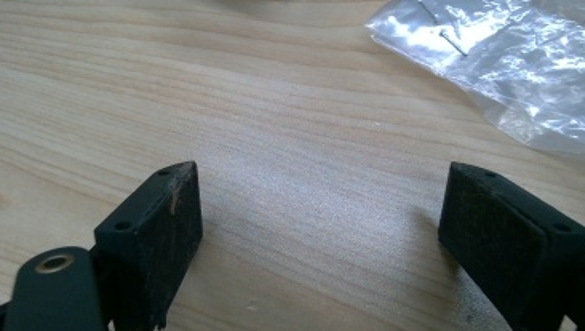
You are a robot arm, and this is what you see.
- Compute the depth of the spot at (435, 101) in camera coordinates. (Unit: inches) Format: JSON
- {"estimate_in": 5.0}
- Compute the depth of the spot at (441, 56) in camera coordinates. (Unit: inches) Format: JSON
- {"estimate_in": 5.1}
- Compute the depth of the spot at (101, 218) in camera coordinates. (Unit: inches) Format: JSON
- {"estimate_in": 4.2}
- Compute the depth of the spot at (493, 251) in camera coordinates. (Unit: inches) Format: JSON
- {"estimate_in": 2.8}
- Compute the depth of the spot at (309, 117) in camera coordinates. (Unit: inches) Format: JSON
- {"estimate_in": 4.9}
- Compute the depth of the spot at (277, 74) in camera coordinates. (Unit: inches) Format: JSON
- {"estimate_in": 5.3}
